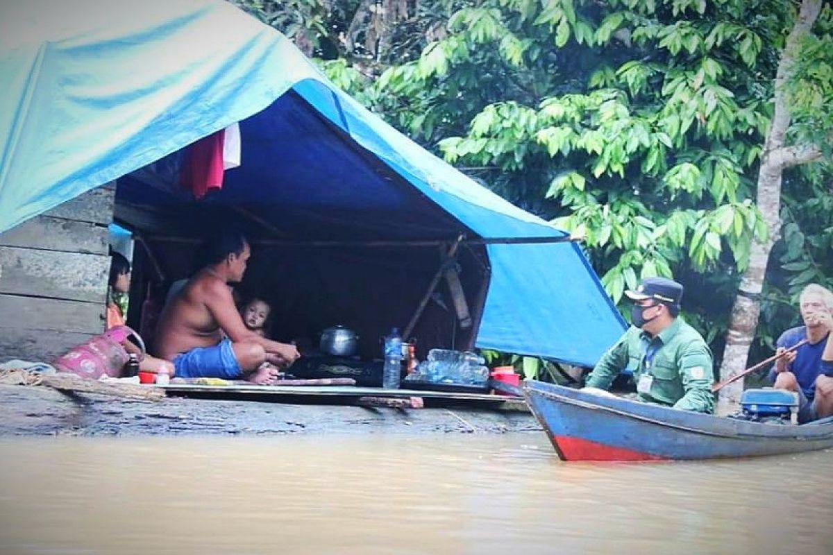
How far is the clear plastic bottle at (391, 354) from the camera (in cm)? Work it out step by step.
Endpoints: (394, 328), (391, 389)
Real size: about 38.3 cm
Apparent size = sqrt((394 - 391)^2 + (389 - 328)^2) = 61 px
Focal length: about 2210 px
Depth = focal length * real size / apparent size = 2210 * 38.3 / 61 = 1387.6 cm
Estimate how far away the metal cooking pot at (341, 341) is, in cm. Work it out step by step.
Endpoints: (319, 340), (357, 340)
Real size: about 25.4 cm
Apparent size = 357 - 319 = 38 px
Depth = focal length * real size / apparent size = 2210 * 25.4 / 38 = 1477.2 cm
